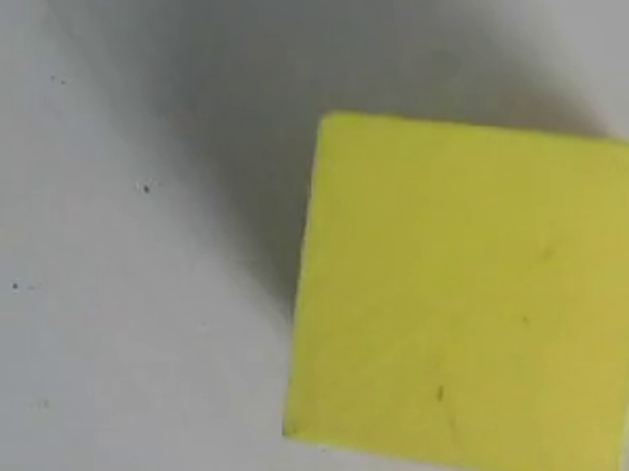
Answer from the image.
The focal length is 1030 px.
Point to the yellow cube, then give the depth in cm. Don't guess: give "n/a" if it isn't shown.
(465, 299), 17.5 cm
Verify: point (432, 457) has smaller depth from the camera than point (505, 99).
yep
